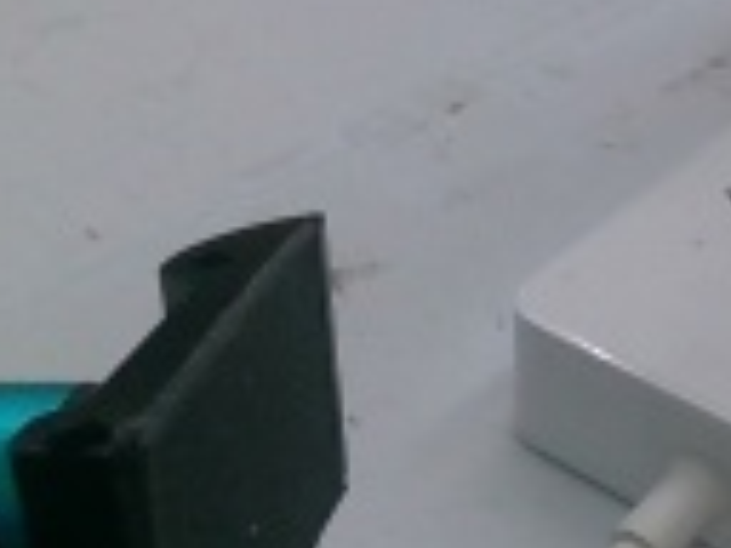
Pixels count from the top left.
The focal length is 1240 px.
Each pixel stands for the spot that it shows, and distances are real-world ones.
distance the spot at (408, 14) and the spot at (82, 248) -> Around 5.4 in
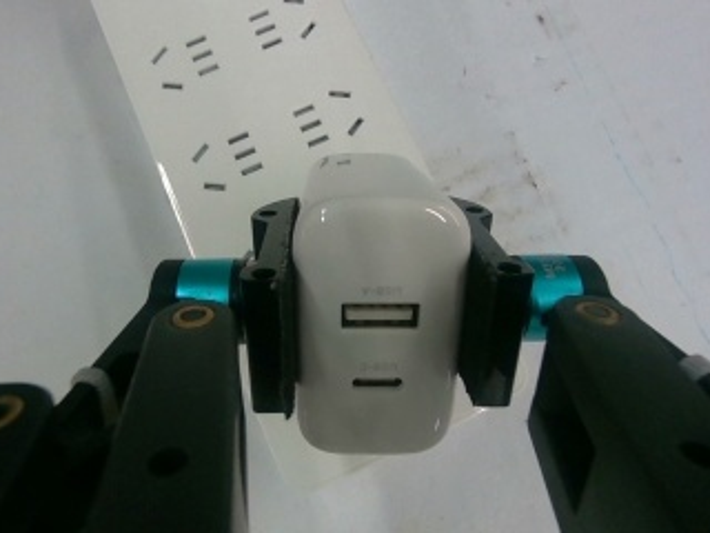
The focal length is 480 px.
distance the spot at (393, 494) and the spot at (384, 340) -> Around 4.2 in
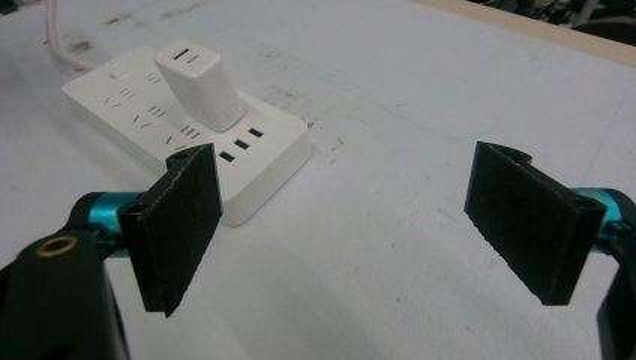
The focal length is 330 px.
distance the spot at (596, 78) and the spot at (584, 318) -> Around 9.0 in
